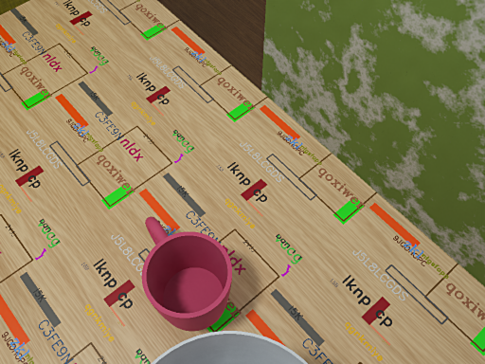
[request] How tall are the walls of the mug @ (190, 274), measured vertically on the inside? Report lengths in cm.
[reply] 6.0
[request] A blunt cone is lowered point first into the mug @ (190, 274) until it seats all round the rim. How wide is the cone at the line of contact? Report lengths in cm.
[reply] 6.4
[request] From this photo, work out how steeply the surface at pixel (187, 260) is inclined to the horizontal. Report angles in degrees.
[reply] 84
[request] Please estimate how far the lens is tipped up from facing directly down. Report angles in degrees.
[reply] 30
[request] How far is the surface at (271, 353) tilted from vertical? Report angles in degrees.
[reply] 3
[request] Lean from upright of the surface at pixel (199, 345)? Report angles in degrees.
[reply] 2
